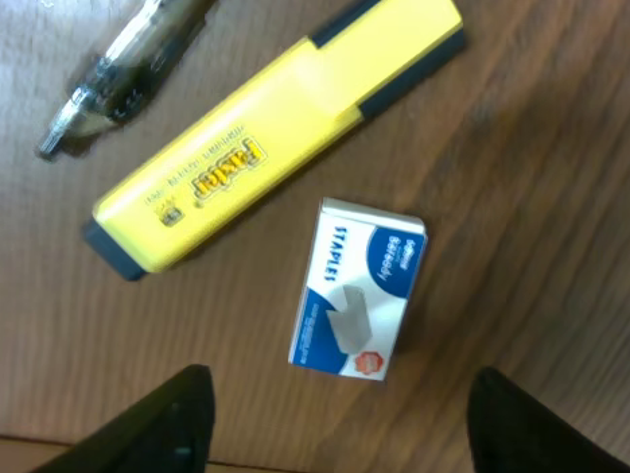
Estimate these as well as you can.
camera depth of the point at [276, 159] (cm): 11.7
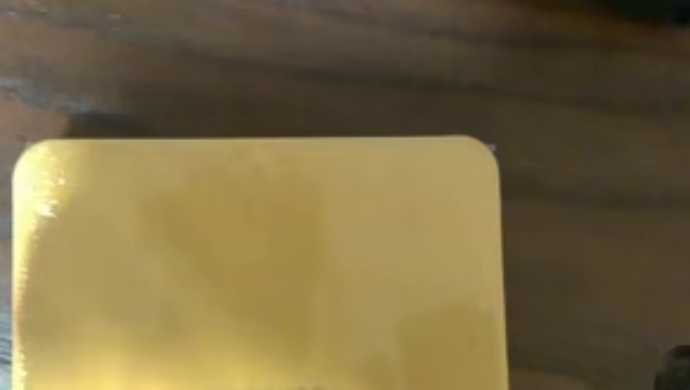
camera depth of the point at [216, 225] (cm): 12.5
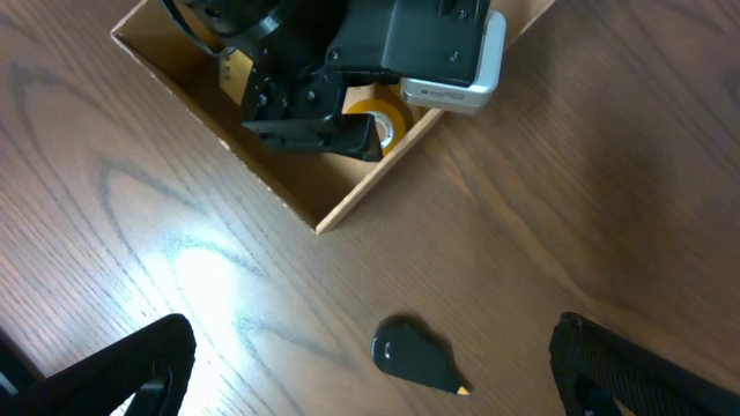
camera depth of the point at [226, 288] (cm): 33.4
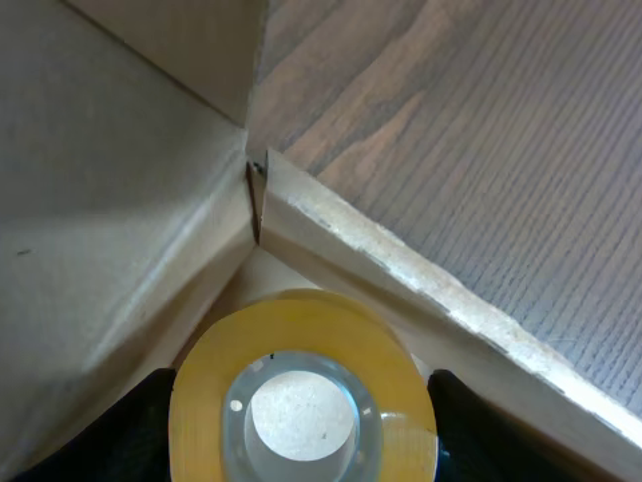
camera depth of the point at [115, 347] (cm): 6.0
